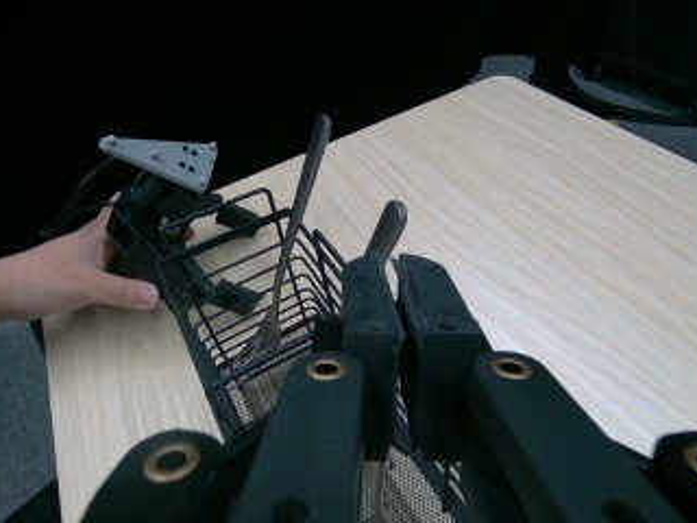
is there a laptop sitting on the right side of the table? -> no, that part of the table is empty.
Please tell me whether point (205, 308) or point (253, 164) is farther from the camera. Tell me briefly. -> point (253, 164)
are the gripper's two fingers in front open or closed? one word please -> closed
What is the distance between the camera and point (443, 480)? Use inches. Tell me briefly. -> About 10.5 in from the camera.
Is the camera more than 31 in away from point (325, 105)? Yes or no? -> Yes
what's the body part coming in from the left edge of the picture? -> a person's hand
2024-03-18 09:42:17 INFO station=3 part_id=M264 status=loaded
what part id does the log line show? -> the part id in the log is M264.
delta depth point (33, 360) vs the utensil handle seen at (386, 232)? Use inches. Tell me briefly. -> 41.4 in farther.
